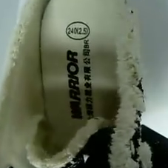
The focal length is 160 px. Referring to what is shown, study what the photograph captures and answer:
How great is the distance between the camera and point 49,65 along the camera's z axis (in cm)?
10.9

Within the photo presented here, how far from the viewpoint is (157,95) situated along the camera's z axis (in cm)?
11.5

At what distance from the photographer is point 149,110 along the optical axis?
0.392ft

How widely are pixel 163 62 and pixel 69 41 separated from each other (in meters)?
0.071

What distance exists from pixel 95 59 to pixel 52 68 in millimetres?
32

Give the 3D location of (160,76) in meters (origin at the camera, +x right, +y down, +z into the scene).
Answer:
(0.058, -0.005, 0.111)

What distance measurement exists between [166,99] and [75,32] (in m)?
0.087

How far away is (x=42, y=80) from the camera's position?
0.374 feet

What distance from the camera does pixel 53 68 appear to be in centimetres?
10.8

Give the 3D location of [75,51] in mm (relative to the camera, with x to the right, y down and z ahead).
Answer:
(-6, -20, 100)

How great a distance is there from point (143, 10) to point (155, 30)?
1.8 centimetres

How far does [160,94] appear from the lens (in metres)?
0.114

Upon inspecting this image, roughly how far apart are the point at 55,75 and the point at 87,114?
0.034 meters

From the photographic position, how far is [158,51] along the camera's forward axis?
0.107 metres

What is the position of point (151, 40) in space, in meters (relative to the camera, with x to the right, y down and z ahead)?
(0.050, -0.033, 0.107)

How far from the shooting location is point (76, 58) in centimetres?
10.1

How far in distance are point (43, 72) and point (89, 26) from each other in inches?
1.83

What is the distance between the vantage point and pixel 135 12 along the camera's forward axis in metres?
0.106
